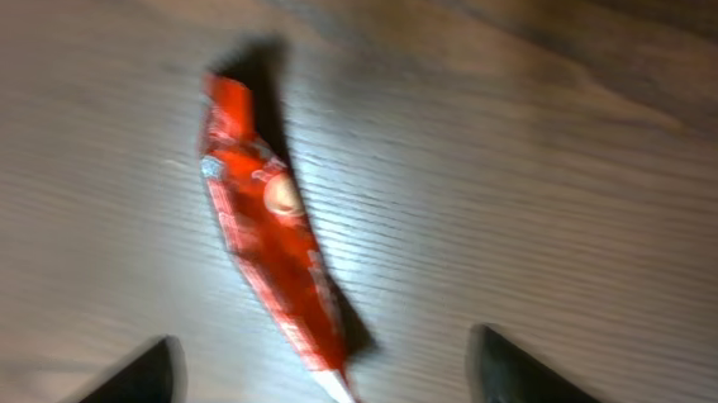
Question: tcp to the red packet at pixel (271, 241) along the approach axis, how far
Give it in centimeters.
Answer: 6.0 centimeters ahead.

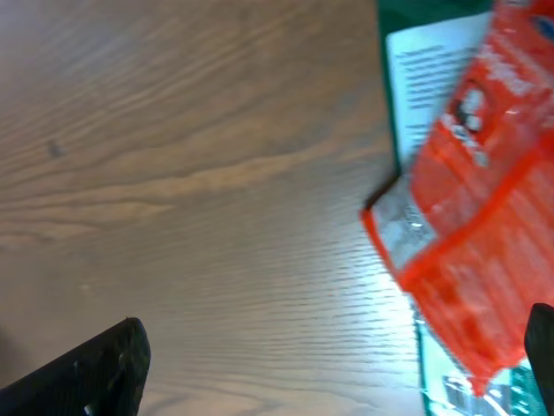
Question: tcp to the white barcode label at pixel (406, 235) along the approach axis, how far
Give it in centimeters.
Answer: 7.3 centimeters ahead.

